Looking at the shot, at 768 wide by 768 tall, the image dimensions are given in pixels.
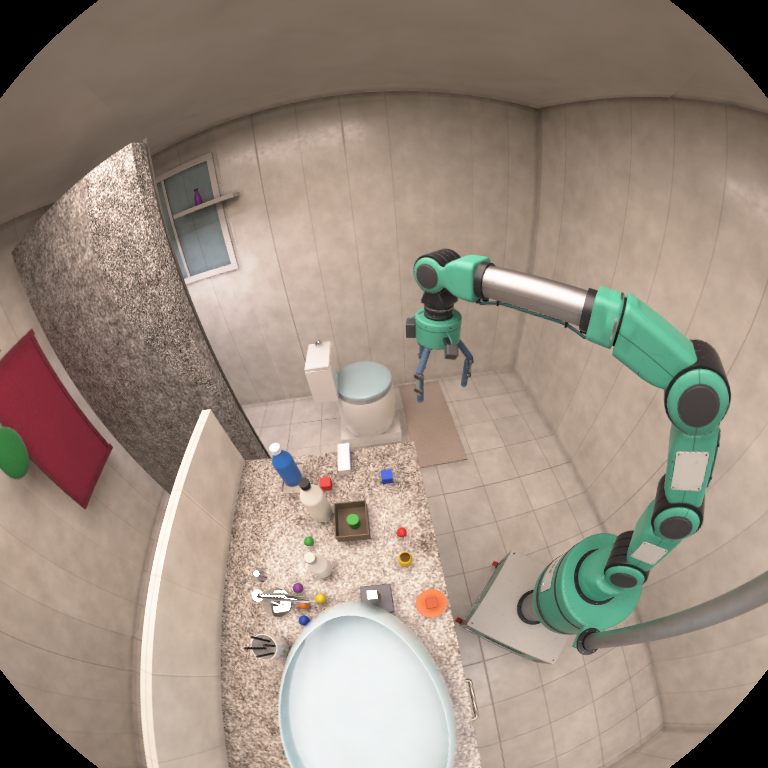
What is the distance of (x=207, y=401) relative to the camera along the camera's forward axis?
129.1 centimetres

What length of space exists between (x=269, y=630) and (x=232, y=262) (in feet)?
7.408

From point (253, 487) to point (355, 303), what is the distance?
162.0 centimetres

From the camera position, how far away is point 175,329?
1.014m

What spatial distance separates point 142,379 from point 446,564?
205.2cm

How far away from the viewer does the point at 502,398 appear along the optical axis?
2.578m

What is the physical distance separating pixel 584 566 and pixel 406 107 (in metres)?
2.543

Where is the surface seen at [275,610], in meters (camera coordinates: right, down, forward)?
(-0.365, 0.761, 0.711)

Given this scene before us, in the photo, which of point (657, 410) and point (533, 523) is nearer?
point (657, 410)

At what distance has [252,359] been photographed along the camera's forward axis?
2468 millimetres

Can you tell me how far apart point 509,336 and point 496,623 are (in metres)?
2.418

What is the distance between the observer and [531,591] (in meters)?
1.063

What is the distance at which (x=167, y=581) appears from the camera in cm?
51.5

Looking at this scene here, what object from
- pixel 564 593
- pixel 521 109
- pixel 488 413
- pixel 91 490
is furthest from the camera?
pixel 488 413

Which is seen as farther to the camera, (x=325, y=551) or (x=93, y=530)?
(x=93, y=530)

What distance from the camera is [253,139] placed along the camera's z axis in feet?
4.296

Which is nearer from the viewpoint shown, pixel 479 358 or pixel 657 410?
pixel 657 410

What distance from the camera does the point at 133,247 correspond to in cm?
74.4

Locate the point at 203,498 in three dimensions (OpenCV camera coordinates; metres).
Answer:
(-0.645, 0.409, 0.834)

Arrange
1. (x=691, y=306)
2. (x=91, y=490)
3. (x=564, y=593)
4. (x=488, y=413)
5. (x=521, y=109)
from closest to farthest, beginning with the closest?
(x=564, y=593) → (x=691, y=306) → (x=91, y=490) → (x=521, y=109) → (x=488, y=413)

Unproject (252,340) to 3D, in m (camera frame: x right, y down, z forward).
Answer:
(-1.159, -0.383, 2.343)

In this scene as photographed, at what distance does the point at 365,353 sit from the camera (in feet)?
8.478

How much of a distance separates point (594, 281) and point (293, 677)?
244.4 centimetres
